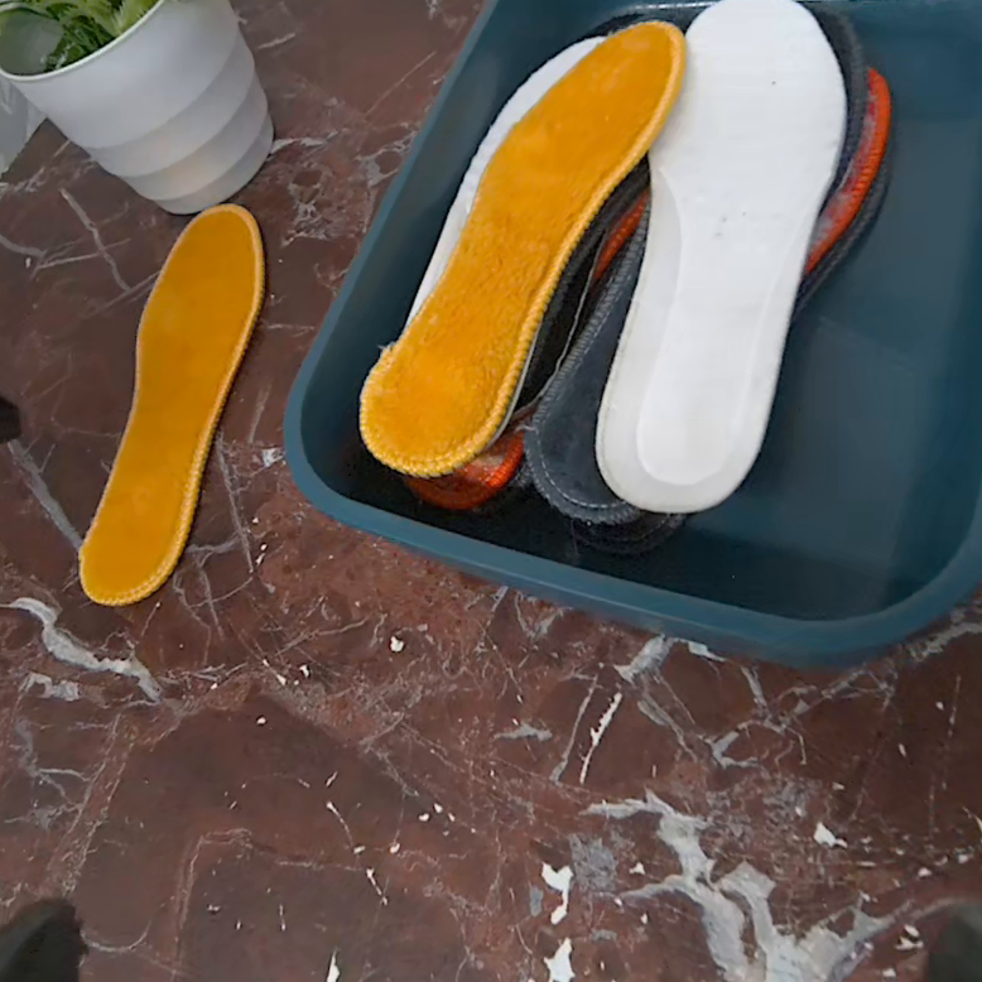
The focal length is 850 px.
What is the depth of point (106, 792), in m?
0.363
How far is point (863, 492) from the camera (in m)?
0.315
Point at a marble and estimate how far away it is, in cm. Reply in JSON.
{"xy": [511, 882], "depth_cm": 29.6}
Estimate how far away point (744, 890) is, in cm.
27.2
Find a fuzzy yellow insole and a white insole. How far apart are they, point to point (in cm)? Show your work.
Fuzzy yellow insole: at (443, 378), depth ≈ 32.7 cm
White insole: at (746, 147), depth ≈ 34.7 cm
Gap in the image plane ≈ 15.2 cm
Depth gap = 34.7 − 32.7 = 2.0 cm
Total distance = √(gap in the image plane² + depth gap²) = √(15.2² + 2.0²) = 15.3 cm
